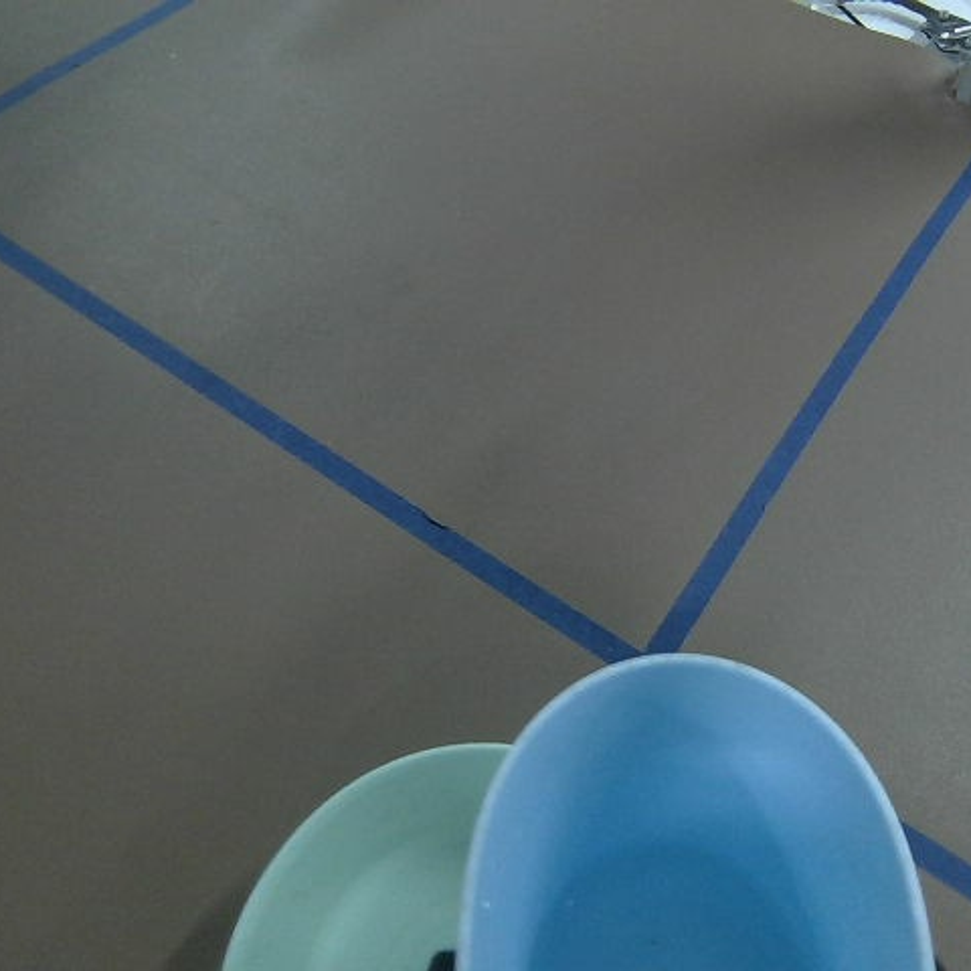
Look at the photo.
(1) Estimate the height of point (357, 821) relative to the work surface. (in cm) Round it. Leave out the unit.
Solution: 4
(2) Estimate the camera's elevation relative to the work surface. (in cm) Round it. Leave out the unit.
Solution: 30
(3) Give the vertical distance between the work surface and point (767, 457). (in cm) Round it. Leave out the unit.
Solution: 0
